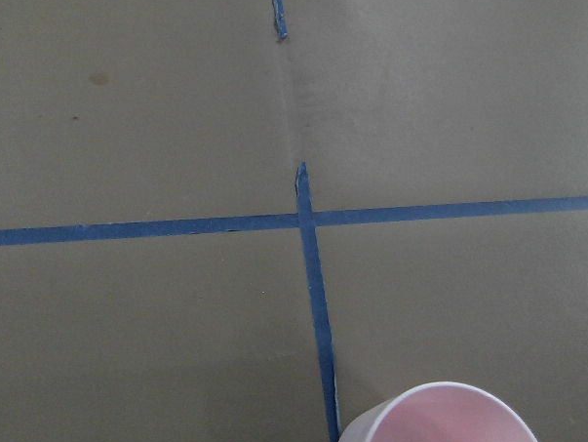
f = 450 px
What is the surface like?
It is a flat, plain grey-brown surface.
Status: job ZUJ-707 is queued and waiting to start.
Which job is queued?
The queued job is ZUJ-707.
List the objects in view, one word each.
cup, tape
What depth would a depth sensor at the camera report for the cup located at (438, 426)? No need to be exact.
242 mm
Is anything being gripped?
No gripper fingers are visible, and nothing is clearly being held.
